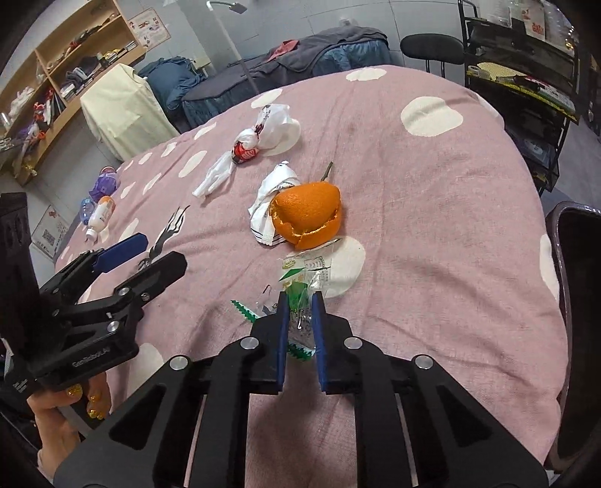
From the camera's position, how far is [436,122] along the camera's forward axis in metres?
0.173

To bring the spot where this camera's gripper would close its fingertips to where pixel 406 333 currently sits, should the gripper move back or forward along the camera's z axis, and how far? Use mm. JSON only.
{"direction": "back", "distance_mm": 27}

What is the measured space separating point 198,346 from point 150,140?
59.77 inches

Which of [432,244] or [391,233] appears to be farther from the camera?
[391,233]

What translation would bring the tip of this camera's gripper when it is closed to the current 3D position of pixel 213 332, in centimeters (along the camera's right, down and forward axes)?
(-6.1, 2.5, 1.3)

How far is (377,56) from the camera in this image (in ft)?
2.262

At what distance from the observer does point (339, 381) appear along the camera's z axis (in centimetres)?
6.4

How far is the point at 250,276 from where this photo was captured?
0.596ft

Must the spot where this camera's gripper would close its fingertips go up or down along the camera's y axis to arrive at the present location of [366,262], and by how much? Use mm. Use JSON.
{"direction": "up", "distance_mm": 22}

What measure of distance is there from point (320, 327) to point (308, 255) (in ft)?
0.341

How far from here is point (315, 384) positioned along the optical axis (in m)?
0.099

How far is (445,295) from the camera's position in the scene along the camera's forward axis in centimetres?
10.4

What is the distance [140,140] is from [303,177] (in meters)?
1.446

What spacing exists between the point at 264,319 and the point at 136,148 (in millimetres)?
1568

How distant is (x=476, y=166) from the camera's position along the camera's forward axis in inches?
5.34

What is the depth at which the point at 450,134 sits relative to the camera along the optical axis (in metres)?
0.160

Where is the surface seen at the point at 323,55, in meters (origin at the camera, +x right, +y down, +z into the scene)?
(0.078, -0.640, 0.595)

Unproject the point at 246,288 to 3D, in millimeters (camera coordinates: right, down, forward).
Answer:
(-42, 35, 172)

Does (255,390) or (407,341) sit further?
(407,341)

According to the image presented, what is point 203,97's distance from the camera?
1172mm

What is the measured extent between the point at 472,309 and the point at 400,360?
0.054m

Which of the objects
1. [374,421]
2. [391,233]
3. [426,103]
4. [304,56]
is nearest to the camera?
[374,421]

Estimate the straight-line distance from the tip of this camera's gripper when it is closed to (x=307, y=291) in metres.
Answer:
0.009

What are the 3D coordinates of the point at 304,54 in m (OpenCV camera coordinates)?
(0.012, -0.649, 0.600)

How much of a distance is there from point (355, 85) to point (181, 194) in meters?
0.300

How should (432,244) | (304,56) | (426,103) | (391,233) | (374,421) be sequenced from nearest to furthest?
(374,421)
(432,244)
(391,233)
(426,103)
(304,56)

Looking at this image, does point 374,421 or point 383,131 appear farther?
point 383,131
